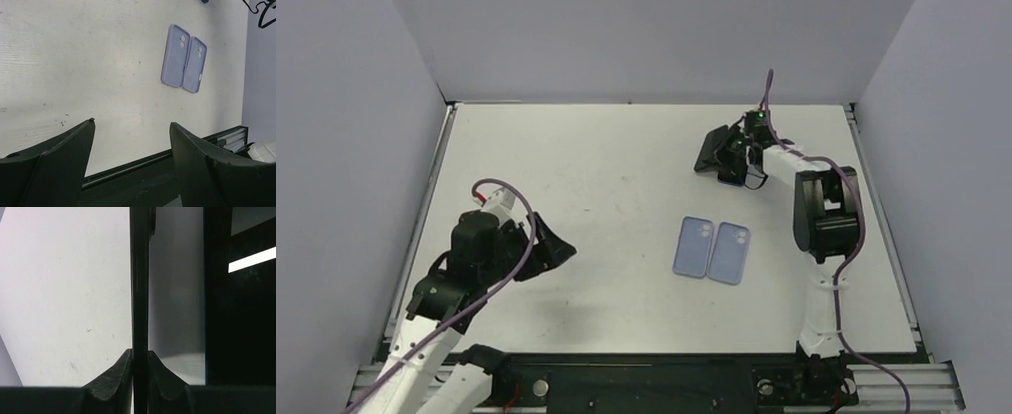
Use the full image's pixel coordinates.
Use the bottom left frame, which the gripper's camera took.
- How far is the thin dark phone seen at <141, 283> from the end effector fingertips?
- 0.066 m
